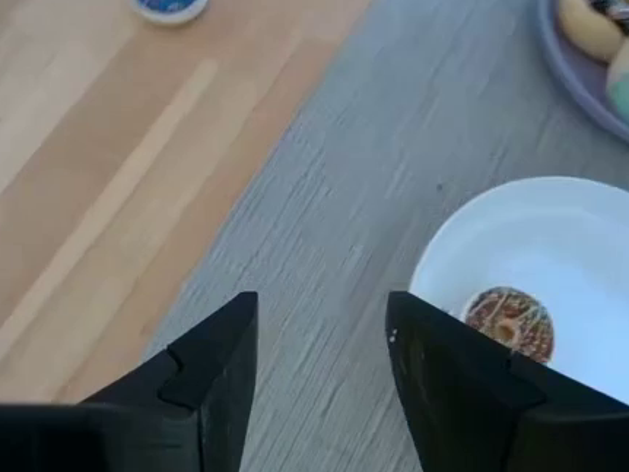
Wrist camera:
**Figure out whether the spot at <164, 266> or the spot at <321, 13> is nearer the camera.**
The spot at <164, 266>.

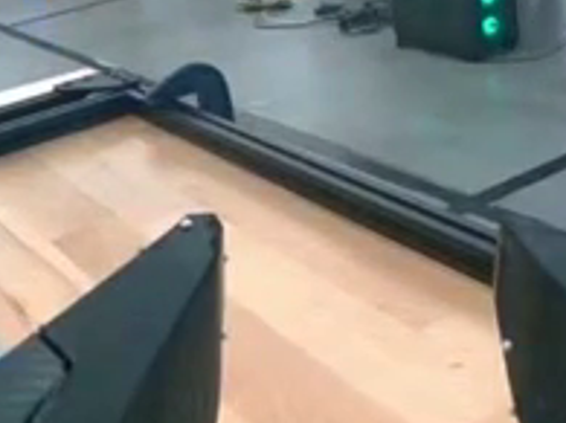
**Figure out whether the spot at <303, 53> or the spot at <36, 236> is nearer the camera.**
The spot at <36, 236>.

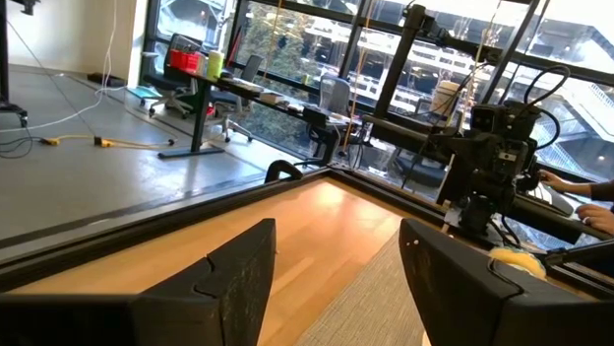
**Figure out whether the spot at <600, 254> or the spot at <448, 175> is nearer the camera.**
The spot at <600, 254>.

